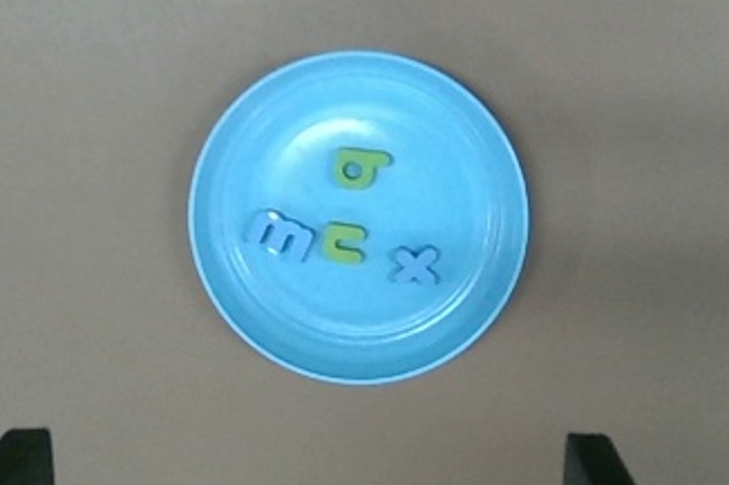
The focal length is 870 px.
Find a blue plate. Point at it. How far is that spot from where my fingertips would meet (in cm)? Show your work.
Where the fingertips would meet: pixel (308, 482), depth ~ 16.4 cm
Blue plate: pixel (358, 213), depth ~ 53.1 cm
Forward = object depth - fingertip depth = 53.1 - 16.4 = 36.7 cm
Right of the fingertips ~ 0.8 cm
Down from the fingertips ~ -2.7 cm
Total distance = sqrt(forward**2 + right**2 + down**2) = sqrt(36.7**2 + 0.8**2 + (-2.7)**2) = 36.8 cm
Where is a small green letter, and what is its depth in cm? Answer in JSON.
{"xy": [358, 166], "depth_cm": 52.7}
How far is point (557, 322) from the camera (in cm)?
53.8
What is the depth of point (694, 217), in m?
0.525
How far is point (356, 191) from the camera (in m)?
0.529
